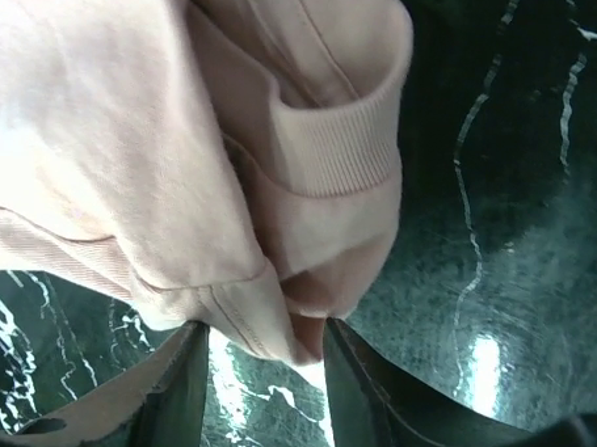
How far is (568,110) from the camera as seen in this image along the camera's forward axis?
4.68 inches

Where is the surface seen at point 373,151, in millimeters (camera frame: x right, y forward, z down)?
(16, 115, -16)

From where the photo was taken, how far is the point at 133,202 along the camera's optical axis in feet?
0.473

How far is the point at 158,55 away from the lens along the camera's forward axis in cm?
12.2

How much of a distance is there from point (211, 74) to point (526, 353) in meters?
0.121

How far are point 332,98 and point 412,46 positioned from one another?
0.070 feet

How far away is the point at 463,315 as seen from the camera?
155 mm

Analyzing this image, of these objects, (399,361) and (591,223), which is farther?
(399,361)

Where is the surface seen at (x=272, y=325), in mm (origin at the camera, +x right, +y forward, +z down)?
(-8, 147, 30)

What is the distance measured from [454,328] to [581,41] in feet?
0.279

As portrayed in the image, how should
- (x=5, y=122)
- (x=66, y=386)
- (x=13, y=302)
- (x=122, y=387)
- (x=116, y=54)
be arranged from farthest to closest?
1. (x=66, y=386)
2. (x=13, y=302)
3. (x=5, y=122)
4. (x=116, y=54)
5. (x=122, y=387)

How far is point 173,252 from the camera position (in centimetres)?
14.1

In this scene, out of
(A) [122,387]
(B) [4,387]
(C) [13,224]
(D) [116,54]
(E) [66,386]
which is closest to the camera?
(A) [122,387]

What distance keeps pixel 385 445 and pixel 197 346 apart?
64mm

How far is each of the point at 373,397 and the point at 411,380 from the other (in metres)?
0.013

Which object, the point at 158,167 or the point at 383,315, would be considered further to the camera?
the point at 383,315

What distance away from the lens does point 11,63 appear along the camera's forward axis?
14.6cm

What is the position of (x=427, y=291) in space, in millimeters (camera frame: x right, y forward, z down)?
(38, 155, 21)

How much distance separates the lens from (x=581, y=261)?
0.135 m

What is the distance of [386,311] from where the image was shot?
16.4 cm

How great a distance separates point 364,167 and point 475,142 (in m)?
0.032

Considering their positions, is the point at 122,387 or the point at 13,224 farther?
the point at 13,224

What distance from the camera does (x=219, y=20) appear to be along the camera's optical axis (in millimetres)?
131
